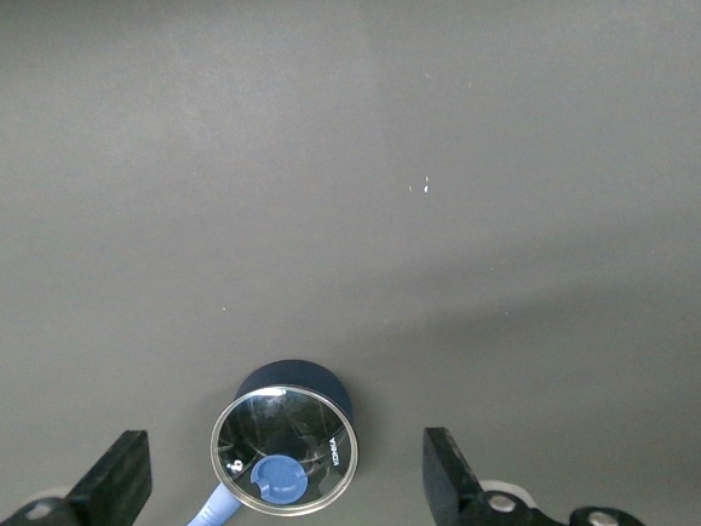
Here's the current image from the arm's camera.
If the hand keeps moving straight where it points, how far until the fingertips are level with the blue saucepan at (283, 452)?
35.2 cm
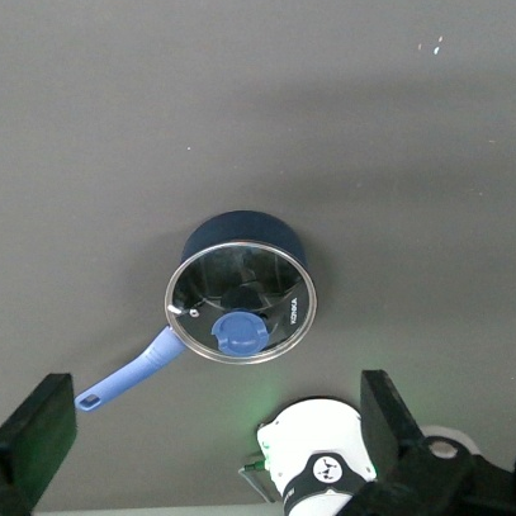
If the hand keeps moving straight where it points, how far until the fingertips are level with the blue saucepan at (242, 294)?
38.4 cm
